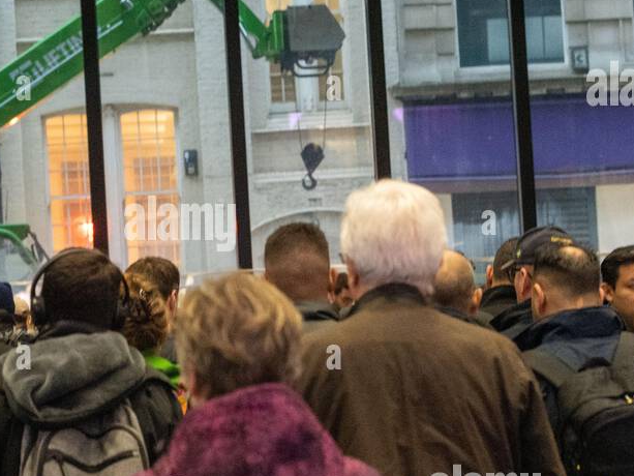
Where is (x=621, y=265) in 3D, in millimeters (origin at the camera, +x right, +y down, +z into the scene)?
(943, 86, 5148)

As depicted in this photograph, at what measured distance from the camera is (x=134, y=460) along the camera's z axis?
130 inches

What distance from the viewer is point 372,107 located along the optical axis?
11470 millimetres

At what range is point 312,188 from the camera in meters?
11.4

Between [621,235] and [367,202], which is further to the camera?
[621,235]

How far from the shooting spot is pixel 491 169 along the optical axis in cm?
1157

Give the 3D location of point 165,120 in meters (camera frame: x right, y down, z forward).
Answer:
(-1.06, -0.83, 11.39)

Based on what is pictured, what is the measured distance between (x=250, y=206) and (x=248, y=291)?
29.1ft

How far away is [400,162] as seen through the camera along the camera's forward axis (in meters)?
11.5

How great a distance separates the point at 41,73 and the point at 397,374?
28.0 ft

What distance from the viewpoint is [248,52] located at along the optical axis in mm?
11366

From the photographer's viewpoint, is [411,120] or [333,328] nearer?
[333,328]

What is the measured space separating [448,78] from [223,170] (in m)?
1.71

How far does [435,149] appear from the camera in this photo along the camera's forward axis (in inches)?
453

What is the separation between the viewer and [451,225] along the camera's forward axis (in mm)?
11413

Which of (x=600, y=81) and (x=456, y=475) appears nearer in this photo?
(x=456, y=475)

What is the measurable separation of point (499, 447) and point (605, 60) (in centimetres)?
863

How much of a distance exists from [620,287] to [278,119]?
21.1 feet

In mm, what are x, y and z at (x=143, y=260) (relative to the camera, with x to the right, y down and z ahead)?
(-496, 63, 4619)

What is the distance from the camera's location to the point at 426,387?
3137mm

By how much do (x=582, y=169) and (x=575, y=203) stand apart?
244 millimetres
